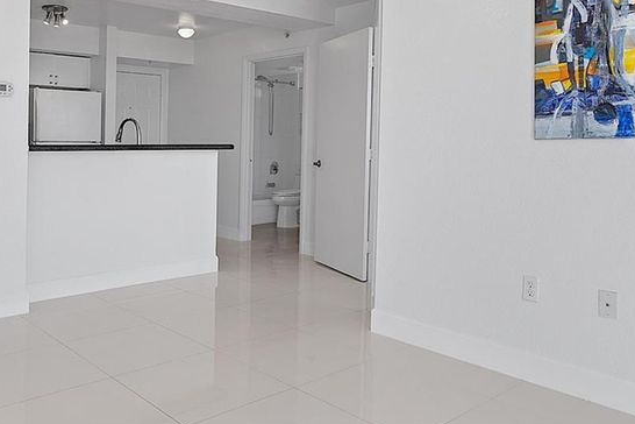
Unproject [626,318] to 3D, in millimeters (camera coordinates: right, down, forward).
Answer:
(1277, 439, 2966)

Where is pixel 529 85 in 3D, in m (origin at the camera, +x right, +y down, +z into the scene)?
(0.99, -0.61, 3.18)

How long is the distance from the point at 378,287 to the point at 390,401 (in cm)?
106

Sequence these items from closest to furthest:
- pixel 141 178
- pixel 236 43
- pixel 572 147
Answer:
pixel 572 147, pixel 141 178, pixel 236 43

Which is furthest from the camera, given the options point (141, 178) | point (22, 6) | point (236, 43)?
point (236, 43)

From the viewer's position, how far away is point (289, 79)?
8879 mm

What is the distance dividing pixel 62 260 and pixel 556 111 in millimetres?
3295

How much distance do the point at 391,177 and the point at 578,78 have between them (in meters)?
1.14

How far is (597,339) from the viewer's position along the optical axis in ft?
10.0

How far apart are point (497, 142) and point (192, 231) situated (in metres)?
2.82

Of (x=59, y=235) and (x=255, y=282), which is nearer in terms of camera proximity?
(x=59, y=235)

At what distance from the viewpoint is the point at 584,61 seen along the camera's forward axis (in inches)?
118

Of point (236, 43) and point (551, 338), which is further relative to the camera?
point (236, 43)

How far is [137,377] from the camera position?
2954 mm

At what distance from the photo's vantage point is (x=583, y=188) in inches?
120

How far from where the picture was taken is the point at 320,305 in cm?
452

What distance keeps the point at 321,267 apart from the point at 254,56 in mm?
2512

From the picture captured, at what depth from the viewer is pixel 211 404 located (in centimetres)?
273

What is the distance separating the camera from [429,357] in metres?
3.54

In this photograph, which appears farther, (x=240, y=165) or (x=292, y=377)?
(x=240, y=165)

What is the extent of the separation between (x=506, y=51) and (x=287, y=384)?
1.92 meters

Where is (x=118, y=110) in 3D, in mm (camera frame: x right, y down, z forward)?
(-2533, -1289, 7638)

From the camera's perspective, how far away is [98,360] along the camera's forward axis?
10.3 feet
